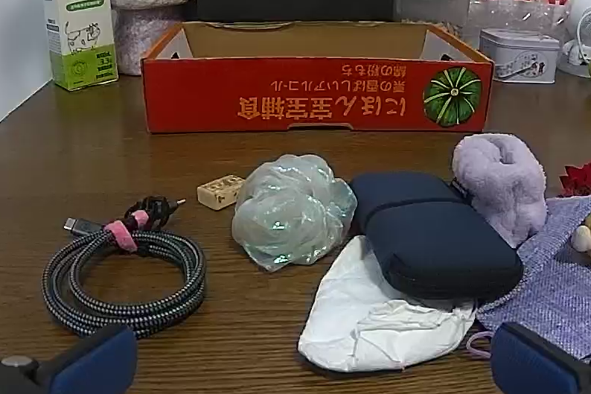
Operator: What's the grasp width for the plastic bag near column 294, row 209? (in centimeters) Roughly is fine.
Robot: 7 cm
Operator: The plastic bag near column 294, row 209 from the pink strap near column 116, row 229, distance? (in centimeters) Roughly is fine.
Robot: 11 cm
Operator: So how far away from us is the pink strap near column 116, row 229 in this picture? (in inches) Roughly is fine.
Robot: 12 in
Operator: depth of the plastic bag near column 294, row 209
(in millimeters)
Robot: 295 mm
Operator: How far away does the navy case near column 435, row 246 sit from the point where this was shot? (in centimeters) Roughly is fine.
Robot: 27 cm
